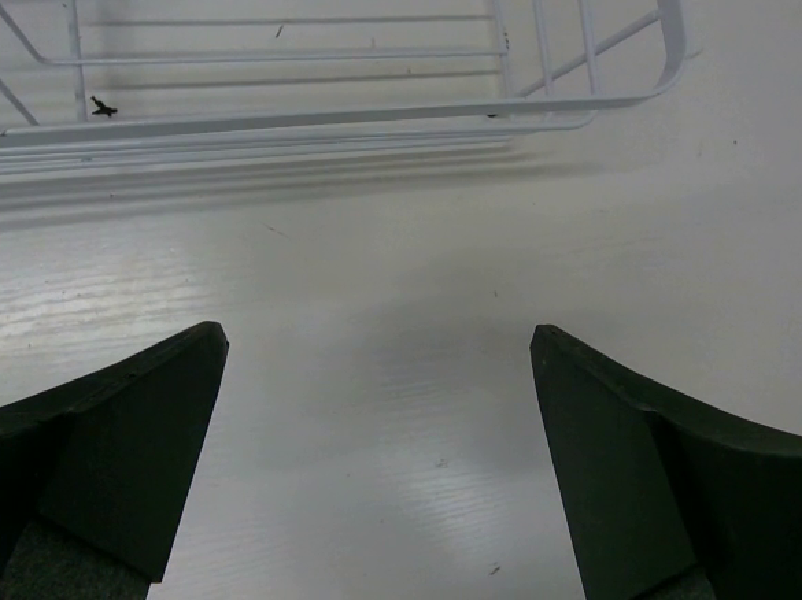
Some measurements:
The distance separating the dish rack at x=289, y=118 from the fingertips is 6.6 cm.
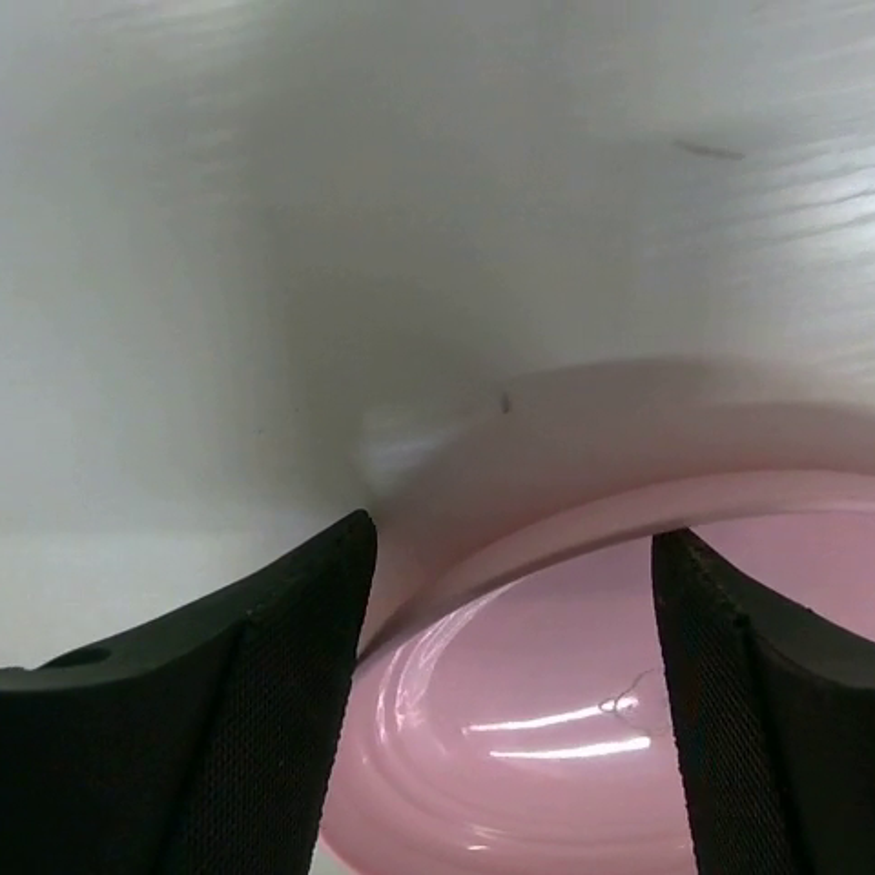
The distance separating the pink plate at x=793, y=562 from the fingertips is 6.4 cm.
